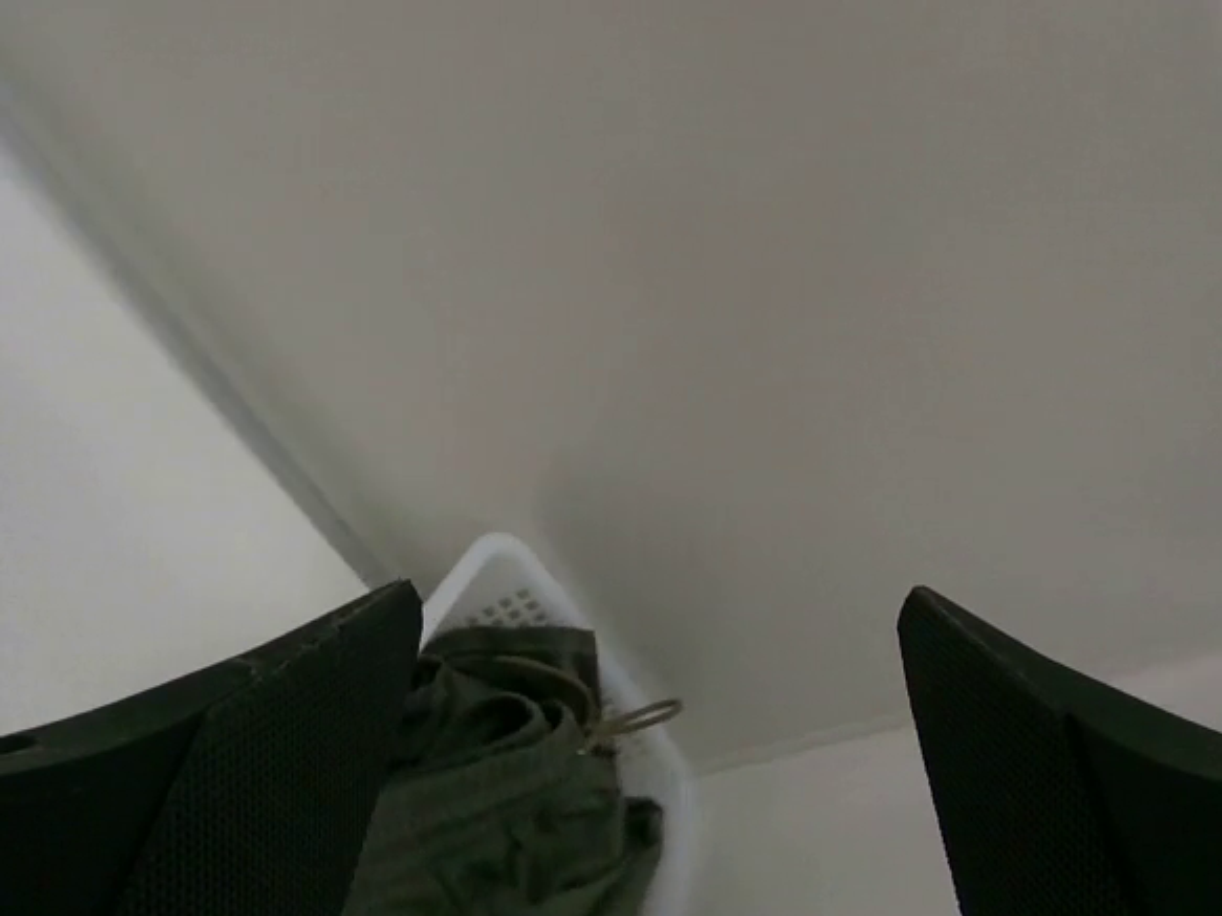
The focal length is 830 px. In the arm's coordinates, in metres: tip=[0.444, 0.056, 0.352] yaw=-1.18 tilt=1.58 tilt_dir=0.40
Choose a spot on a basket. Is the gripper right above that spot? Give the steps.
Basket: at (499, 562)
Spot straight below the gripper: left of the picture
Offset right in the picture: about 0.209 m
Offset up in the picture: about 0.222 m
Picture right, in the arm's axes = (cos(yaw), sin(yaw)) = (cos(-1.18), sin(-1.18)) = (0.381, -0.925)
Picture up, in the arm's axes = (-sin(yaw), cos(yaw)) = (0.925, 0.381)
Move = offset right * picture right + offset up * picture up = 0.209 * (0.381, -0.925) + 0.222 * (0.925, 0.381) = (0.285, -0.109) m
New position = tip + move = (0.444, 0.056) + (0.285, -0.109) = (0.729, -0.053) m
Distance to move = sqrt(0.285^2 + (-0.109)^2) = 0.305 m
Lined up (within 0.02 m)? 0.305 >= 0.02, so no
